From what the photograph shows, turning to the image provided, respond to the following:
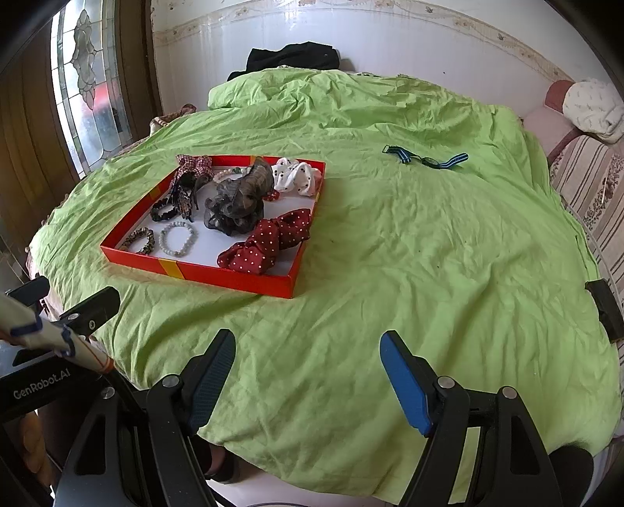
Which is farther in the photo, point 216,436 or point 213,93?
point 213,93

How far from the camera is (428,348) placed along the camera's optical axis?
0.609 ft

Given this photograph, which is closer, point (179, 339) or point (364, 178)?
point (179, 339)

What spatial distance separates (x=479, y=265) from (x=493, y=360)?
143 mm

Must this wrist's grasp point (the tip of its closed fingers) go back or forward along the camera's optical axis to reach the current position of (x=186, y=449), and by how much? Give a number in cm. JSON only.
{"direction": "back", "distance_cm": 8.8}

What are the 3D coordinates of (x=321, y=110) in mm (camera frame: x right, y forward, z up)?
(36, 567, 448)

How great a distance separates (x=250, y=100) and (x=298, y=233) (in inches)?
26.20

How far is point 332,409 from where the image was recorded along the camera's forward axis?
6.36 inches

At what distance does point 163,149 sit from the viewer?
1.679 ft

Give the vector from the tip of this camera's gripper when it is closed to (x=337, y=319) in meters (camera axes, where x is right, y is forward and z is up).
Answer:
(0.024, 0.081, -0.008)

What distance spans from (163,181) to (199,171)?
0.212 feet

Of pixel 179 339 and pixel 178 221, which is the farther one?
pixel 178 221

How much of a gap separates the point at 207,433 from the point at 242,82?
0.873 metres

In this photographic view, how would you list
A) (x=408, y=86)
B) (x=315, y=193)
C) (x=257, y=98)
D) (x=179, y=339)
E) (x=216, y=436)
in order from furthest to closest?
(x=257, y=98)
(x=408, y=86)
(x=315, y=193)
(x=179, y=339)
(x=216, y=436)

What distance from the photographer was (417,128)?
20.00 inches

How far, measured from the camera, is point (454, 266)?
0.865 feet

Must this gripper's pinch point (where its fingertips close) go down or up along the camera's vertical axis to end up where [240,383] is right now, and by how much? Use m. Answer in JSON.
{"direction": "down", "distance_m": 0.056}

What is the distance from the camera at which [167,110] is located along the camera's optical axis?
3.068 feet

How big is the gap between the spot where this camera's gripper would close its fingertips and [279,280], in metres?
0.084

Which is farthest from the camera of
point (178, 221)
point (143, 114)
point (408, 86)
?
point (143, 114)

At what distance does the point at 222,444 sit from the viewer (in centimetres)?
14.9

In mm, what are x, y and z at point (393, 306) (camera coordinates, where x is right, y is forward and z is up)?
(82, 220, -35)

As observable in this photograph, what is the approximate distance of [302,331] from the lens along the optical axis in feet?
0.661

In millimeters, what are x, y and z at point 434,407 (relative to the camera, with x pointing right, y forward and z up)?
(42, 63, -46)

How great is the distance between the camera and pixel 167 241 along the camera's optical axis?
264mm

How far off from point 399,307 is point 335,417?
11.8 cm

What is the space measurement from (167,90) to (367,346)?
4.771ft
